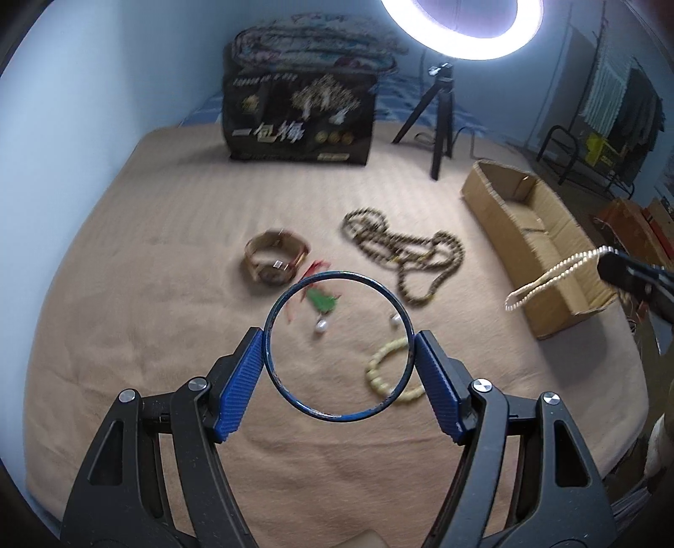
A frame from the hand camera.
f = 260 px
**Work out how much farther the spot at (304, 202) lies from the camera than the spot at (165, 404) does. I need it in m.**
The spot at (304, 202) is 0.263 m farther back.

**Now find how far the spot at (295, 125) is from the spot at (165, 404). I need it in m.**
They're about 0.386 m apart.

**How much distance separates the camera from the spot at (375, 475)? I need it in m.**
The camera is 0.148 m from the spot at (375, 475).

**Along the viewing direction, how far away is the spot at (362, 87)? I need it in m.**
Looks like 0.310 m.

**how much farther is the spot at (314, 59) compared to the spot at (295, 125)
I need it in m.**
0.485 m farther.

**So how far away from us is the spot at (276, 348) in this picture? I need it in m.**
Looks like 0.208 m.

